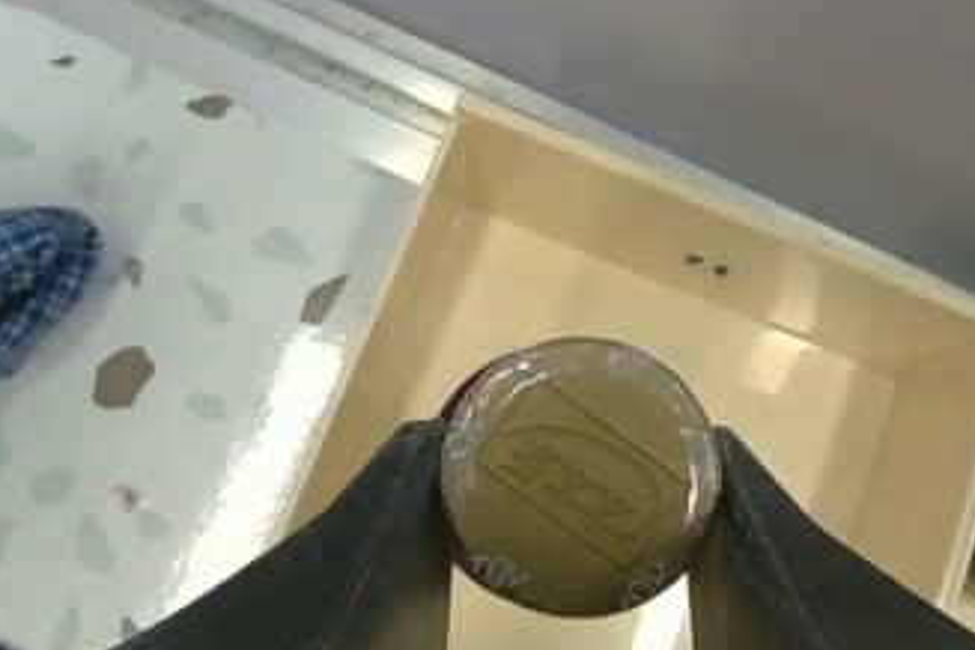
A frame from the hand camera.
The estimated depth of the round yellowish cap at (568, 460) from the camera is 122 mm.
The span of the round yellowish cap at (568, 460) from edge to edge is 29 mm.
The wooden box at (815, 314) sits 323 mm from the camera.
